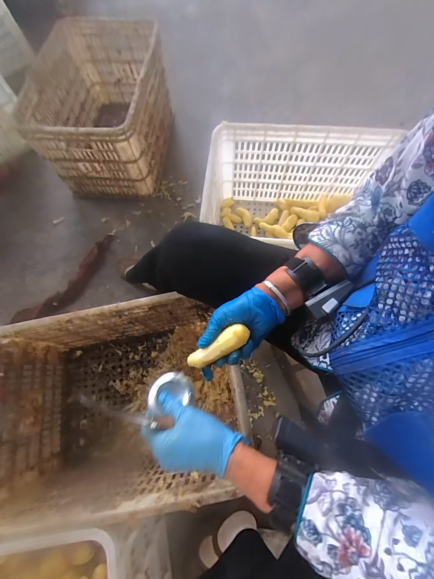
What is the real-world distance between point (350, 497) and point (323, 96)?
152.0 centimetres

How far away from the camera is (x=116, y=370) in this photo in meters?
0.71

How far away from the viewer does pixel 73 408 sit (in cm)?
68.3

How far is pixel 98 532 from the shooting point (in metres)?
0.38

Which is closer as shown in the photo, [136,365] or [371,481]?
[371,481]

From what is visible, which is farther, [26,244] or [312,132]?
[26,244]

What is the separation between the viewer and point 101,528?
379 mm

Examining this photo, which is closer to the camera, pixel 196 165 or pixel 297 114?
pixel 196 165

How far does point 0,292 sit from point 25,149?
1.983 ft

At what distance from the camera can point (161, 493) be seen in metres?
0.41

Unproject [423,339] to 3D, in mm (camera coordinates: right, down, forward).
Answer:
(177, 43, 206)

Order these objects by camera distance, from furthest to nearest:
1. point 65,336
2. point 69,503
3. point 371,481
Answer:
point 65,336
point 69,503
point 371,481

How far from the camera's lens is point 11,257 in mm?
869

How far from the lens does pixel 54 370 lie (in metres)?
0.69

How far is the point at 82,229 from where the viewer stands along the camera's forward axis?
35.33 inches

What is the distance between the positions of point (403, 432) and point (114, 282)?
2.662ft

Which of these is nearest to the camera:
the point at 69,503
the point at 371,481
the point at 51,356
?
the point at 371,481

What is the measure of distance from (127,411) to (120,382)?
8.5cm

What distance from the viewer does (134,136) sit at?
701 mm

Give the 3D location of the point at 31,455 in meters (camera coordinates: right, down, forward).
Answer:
(-0.423, 0.379, 0.545)

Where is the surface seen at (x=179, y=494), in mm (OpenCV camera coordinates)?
(-62, 338, 394)

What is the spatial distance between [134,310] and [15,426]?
36.9 cm

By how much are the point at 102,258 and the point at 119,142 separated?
37.1 centimetres
